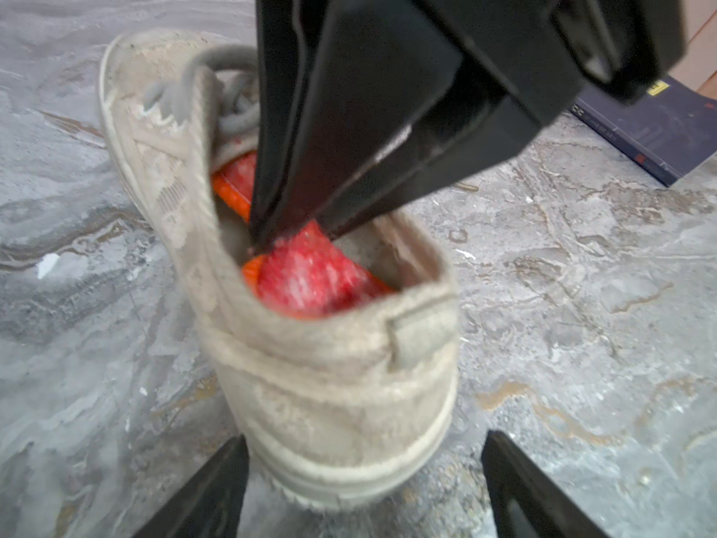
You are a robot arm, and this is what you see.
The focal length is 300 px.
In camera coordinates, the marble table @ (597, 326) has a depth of 17 cm.
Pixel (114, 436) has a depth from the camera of 11 cm.
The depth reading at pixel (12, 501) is 10 cm.
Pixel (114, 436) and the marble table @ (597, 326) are 24 cm apart.
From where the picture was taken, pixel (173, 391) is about 12 cm away.
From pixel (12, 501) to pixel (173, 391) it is 5 cm.
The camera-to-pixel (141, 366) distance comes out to 13 cm.
